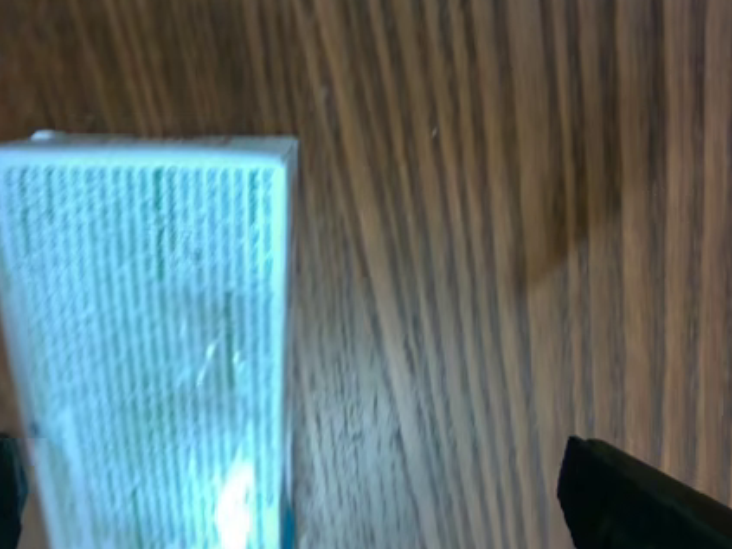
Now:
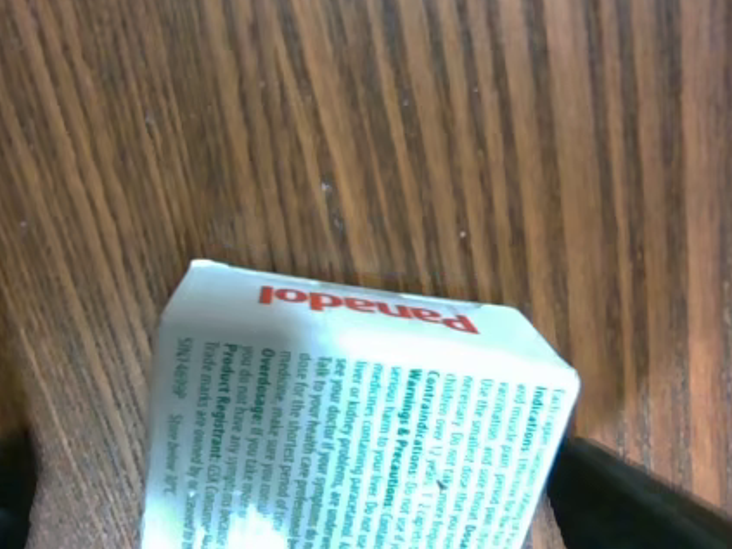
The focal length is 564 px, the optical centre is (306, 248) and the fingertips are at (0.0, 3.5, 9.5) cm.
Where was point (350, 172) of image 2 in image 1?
[344, 79]
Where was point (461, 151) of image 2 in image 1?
[433, 63]
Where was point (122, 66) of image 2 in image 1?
out of view
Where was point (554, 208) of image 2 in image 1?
[509, 114]
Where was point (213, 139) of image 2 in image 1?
[237, 52]
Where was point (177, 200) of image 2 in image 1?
[209, 101]
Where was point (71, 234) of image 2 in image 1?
[126, 127]
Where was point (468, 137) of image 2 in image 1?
[439, 52]
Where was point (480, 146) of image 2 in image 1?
[449, 59]
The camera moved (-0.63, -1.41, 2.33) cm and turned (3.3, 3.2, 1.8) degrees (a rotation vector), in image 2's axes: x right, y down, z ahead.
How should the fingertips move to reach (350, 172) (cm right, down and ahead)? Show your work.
Same point in image 1: (344, 79)
Lens distortion: small
With the camera's turn undone = (344, 79) rotated by (-3.3, -3.2, -1.8) degrees = (307, 114)
Disparity in y = 114 − 172 = -58 px
Pixels from centre = 114 − 248 = -134 px
Depth = (focal length × move down − pixels from centre × move ahead) ÷ disparity = (564 × (-1.41) − (-134) × 2.33) ÷ (-58) = (-795.24 − (-312.22)) ÷ (-58) = -483.02 ÷ (-58) = 8.3 cm
Right of the camera = (x − centre x) × depth ÷ focal length = (350 − 306) × 8.3 ÷ 564 = 0.6 cm
Down from the camera = (y − centre y) × depth ÷ focal length = (172 − 248) × 8.3 ÷ 564 = -1.1 cm
Offset = (right, down, depth) − fingertips = (0.6, -1.1, 8.3) − (0.0, 3.5, 9.5) = (0.6, -4.6, -1.2) cm
If I closed now, would that point be between the fingertips? no
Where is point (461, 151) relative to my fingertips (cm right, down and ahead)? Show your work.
Same point in image 1: (433, 63)
Lens distortion: small
With the camera's turn undone = (433, 63) rotated by (-3.3, -3.2, -1.8) degrees = (393, 97)
Disparity in x = 393 − 461 = -68 px
Pixels from centre = 393 − 306 = 87 px
Depth = (focal length × move right − pixels from centre × move ahead) ÷ disparity = (564 × (-0.63) − 87 × 2.33) ÷ (-68) = (-355.32 − 202.71) ÷ (-68) = -558.03 ÷ (-68) = 8.2 cm
Right of the camera = (x − centre x) × depth ÷ focal length = (461 − 306) × 8.2 ÷ 564 = 2.3 cm
Down from the camera = (y − centre y) × depth ÷ focal length = (151 − 248) × 8.2 ÷ 564 = -1.4 cm
Offset = (right, down, depth) − fingertips = (2.3, -1.4, 8.2) − (0.0, 3.5, 9.5) = (2.3, -4.9, -1.3) cm
If I closed now, would that point be between the fingertips? no
